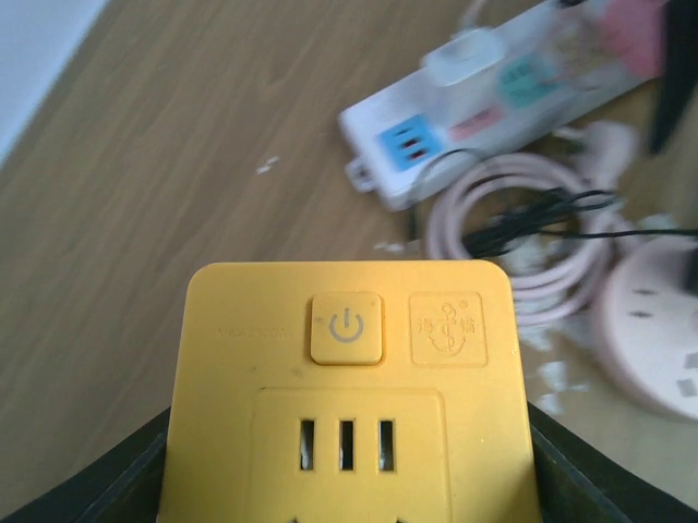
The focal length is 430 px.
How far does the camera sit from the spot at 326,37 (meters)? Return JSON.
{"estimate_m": 0.361}
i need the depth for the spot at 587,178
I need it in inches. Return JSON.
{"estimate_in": 10.2}
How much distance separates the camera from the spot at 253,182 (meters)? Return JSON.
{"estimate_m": 0.335}
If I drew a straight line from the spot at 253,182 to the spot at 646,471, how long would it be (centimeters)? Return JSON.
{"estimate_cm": 31.2}
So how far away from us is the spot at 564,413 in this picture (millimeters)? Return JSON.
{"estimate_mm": 244}
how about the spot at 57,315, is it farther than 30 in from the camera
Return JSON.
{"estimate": false}
